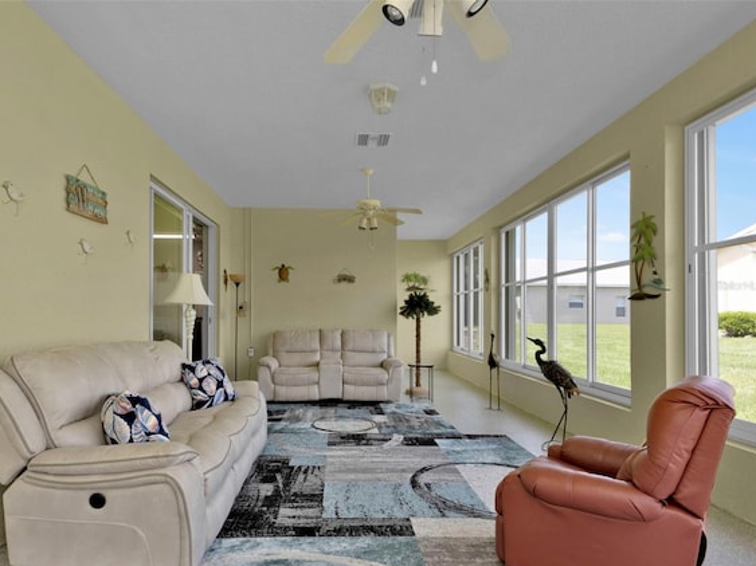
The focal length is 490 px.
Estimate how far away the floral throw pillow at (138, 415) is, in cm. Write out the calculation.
Edges: (100, 419), (162, 419)
Real span: about 30.6 cm
Span in the image = 162 - 100 = 62 px
Distance from the camera = focal length * real span / span in the image = 490 * 30.6 / 62 = 241.8 cm
